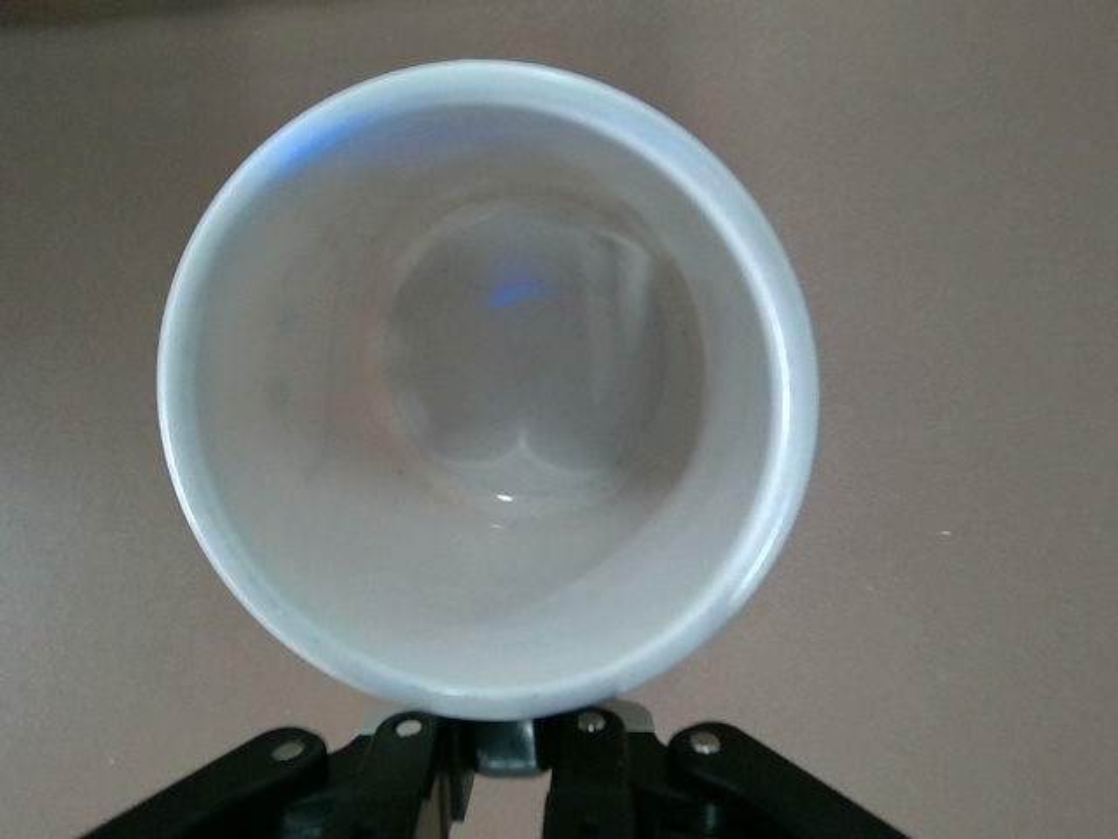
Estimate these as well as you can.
- depth to the cup @ (491, 392) (mm): 182
- gripper opening for the cup @ (491, 392) (mm): 100
